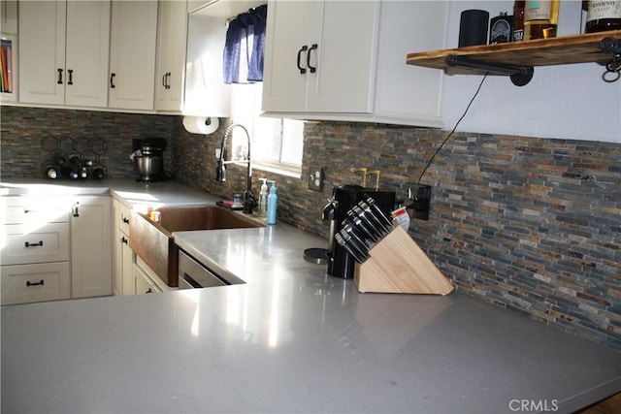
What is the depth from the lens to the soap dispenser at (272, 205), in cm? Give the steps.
Opposite edges: (273, 180), (271, 225)
Actual size parallel to the image plane ≈ 22.5 cm
Size in pixels = √((273 − 271)² + (225 − 180)²) = 45 px
Focal length ≈ 550 px
Distance from the camera = focal length × actual size ÷ size in pixels = 550 × 22.5 ÷ 45 = 275.0 cm
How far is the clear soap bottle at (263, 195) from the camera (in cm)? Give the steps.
Opposite edges: (264, 178), (261, 217)
Actual size parallel to the image plane ≈ 20.9 cm
Size in pixels = √((264 − 261)² + (217 − 178)²) = 39 px
Distance from the camera = focal length × actual size ÷ size in pixels = 550 × 20.9 ÷ 39 = 294.7 cm
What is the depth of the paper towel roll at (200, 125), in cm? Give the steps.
Opposite edges: (182, 123), (219, 125)
Actual size parallel to the image plane ≈ 25.3 cm
Size in pixels = √((219 − 182)² + (125 − 123)²) = 37 px
Distance from the camera = focal length × actual size ÷ size in pixels = 550 × 25.3 ÷ 37 = 376.1 cm
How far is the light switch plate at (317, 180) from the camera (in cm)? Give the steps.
Opposite edges: (316, 166), (316, 191)
Actual size parallel to the image plane ≈ 11.9 cm
Size in pixels = 191 − 166 = 25 px
Distance from the camera = focal length × actual size ÷ size in pixels = 550 × 11.9 ÷ 25 = 261.8 cm
